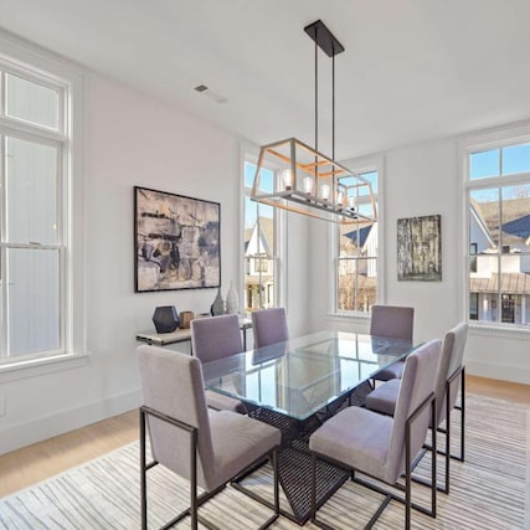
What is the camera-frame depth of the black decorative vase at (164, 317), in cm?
326.0
